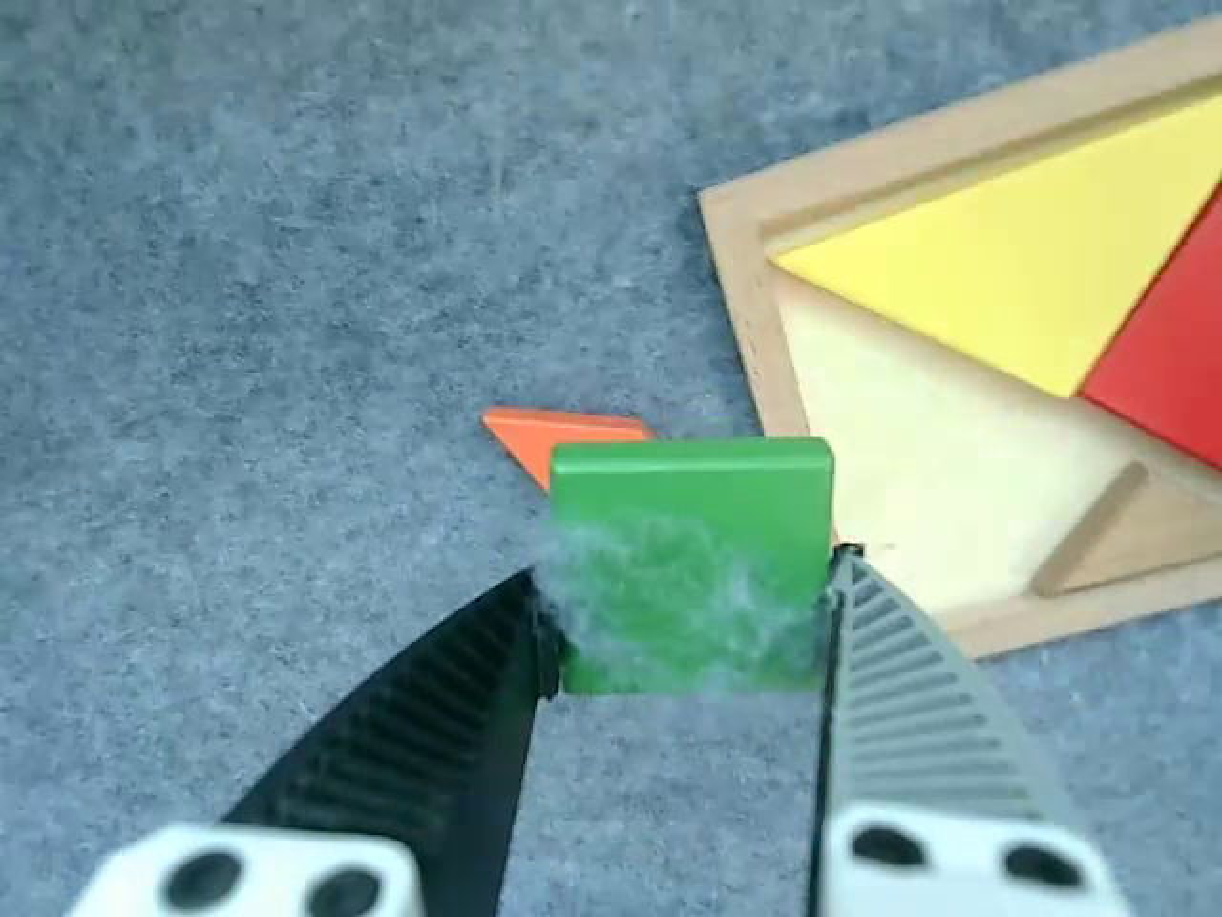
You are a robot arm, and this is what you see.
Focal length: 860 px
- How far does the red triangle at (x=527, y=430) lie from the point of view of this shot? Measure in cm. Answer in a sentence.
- The camera is separated from the red triangle at (x=527, y=430) by 17.9cm.
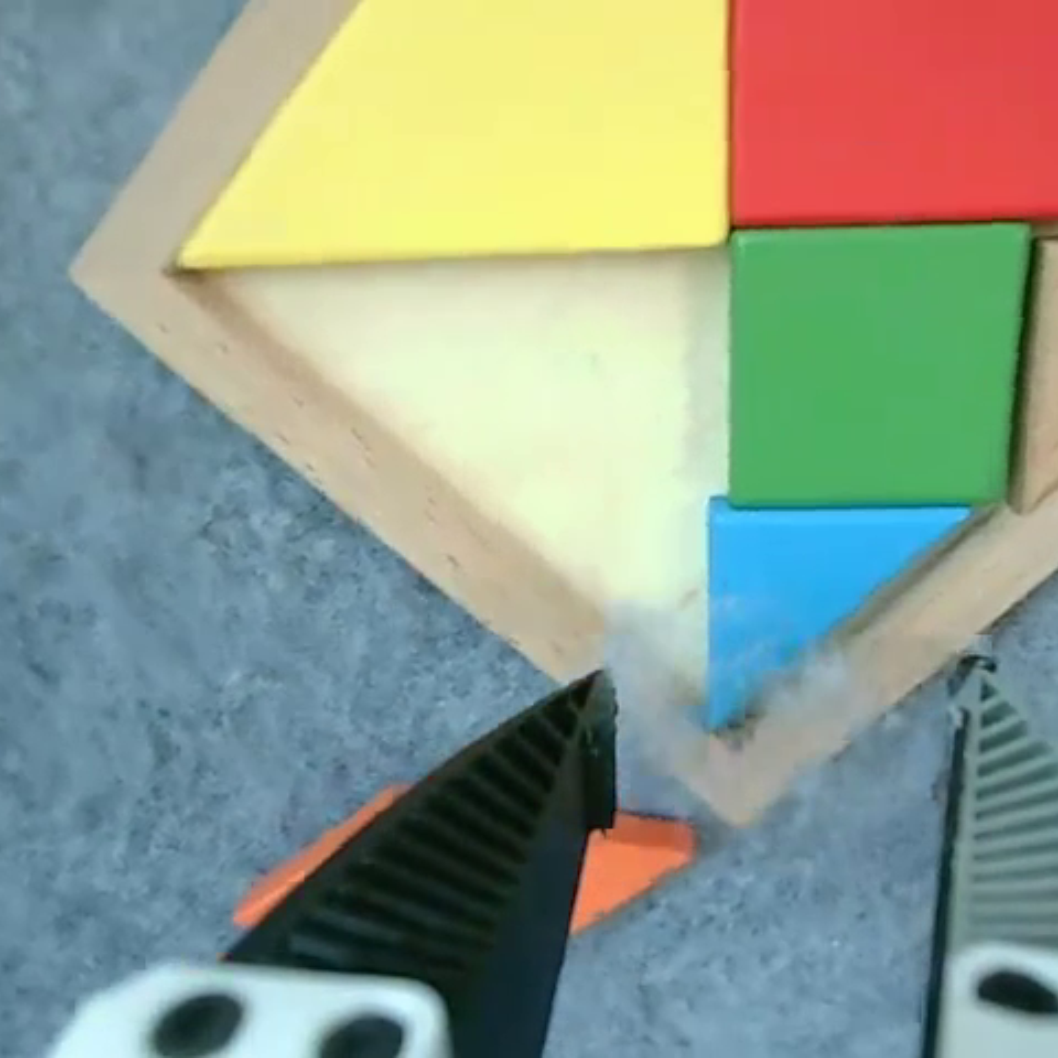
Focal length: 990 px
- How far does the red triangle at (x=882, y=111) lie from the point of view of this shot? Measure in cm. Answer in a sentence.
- The camera is separated from the red triangle at (x=882, y=111) by 11.1cm.
